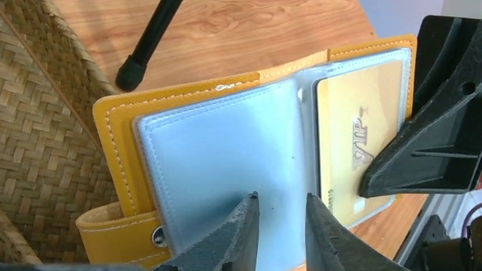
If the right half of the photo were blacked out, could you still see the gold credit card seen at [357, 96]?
no
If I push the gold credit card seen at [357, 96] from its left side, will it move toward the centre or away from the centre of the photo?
away from the centre
